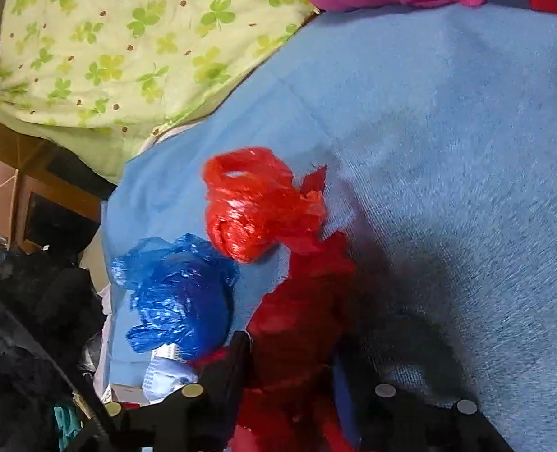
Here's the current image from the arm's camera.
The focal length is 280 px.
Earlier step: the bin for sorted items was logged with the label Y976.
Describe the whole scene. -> Several crumpled, shiny bundles in red and blue lie on a fabric surface. A yellow cloth with a green flower pattern is at the top left, and dark gripper jaws reach in from the bottom. Some clutter is visible at the lower left.
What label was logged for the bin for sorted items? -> Y976
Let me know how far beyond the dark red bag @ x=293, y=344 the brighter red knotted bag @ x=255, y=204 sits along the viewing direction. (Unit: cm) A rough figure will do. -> 5
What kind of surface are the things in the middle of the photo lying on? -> A blue fabric surface
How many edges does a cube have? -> A cube has twelve edges.
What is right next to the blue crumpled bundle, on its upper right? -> A bright red crumpled bundle is next to it.
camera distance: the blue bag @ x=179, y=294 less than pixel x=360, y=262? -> No
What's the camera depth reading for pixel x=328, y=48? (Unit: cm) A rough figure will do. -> 29
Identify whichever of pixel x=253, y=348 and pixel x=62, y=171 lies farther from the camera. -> pixel x=62, y=171
